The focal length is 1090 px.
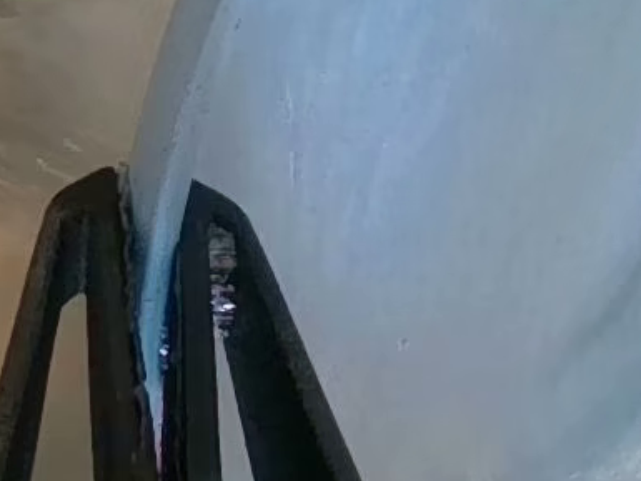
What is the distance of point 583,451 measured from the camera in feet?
0.759

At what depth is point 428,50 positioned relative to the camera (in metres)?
0.182

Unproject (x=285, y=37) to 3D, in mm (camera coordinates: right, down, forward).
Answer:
(-5, -29, 159)

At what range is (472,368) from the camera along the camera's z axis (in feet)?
0.699

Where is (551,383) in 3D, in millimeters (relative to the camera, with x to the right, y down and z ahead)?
(42, 28, 226)

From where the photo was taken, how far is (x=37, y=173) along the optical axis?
0.411 meters

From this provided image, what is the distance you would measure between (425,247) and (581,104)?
3.9 cm

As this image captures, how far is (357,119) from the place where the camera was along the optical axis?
0.177m

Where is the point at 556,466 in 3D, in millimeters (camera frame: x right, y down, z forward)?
(44, 44, 228)

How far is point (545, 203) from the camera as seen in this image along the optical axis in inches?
8.37

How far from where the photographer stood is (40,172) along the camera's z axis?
0.411 meters

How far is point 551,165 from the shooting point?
0.691 ft

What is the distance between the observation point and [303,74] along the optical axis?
16.5 cm
